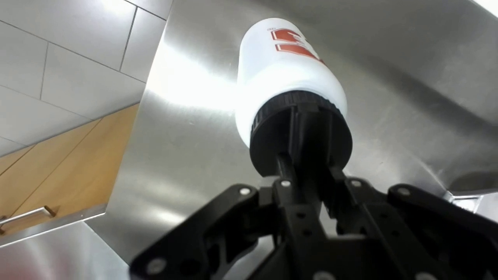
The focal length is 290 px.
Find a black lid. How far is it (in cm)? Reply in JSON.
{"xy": [300, 125], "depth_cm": 14.9}
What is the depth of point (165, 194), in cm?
53.6
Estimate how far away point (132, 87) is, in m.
1.338
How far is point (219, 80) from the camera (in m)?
0.422
